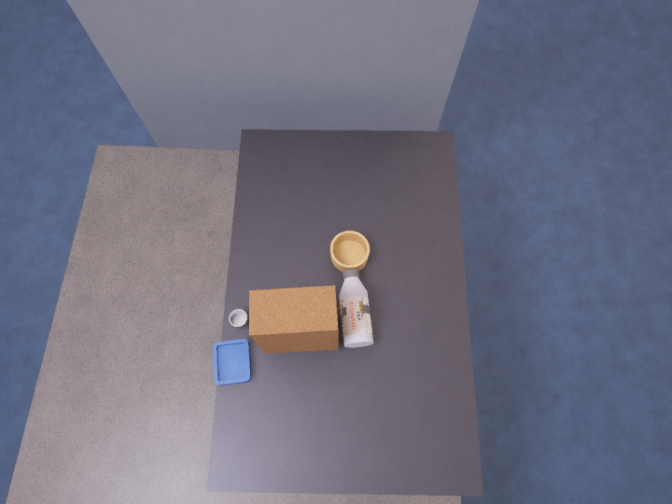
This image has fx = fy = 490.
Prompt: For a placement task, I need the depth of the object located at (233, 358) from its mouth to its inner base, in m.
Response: ~0.008 m.

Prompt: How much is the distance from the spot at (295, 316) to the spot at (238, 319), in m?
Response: ~0.202 m.

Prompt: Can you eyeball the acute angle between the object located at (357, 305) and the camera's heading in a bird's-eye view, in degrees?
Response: ~5 deg.

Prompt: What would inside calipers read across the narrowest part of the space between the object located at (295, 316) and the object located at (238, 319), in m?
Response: ~0.028 m.

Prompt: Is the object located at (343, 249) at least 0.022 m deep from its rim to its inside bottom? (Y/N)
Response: Y.

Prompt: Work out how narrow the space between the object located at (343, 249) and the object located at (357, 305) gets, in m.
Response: ~0.005 m.

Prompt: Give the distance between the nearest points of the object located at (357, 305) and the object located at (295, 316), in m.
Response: ~0.008 m.

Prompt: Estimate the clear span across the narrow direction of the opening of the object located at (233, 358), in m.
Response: ~0.049 m.

